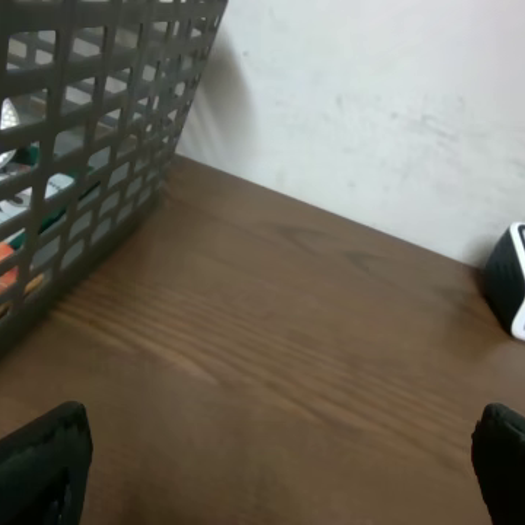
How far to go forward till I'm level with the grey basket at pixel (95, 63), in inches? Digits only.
6.7

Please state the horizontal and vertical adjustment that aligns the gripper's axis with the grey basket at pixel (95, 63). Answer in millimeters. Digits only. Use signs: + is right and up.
[-86, 59]

